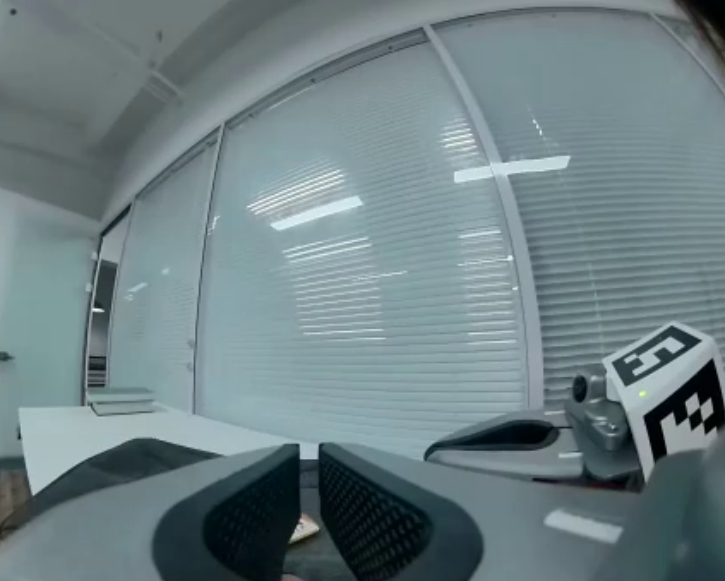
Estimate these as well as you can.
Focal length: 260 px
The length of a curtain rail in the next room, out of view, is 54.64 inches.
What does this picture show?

A wide-angle view from a gripper with dark textured jaws shows an office-like room with glass partitions and blinds, a white table, and another device carrying a black-and-white patterned marker cube.

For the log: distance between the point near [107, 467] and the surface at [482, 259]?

81.5 centimetres

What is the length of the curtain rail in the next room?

54.64 inches

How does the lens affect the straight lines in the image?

They look curved, as with a fisheye lens.

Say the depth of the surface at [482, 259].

63.3 centimetres

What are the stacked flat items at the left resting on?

They are resting on the white table.

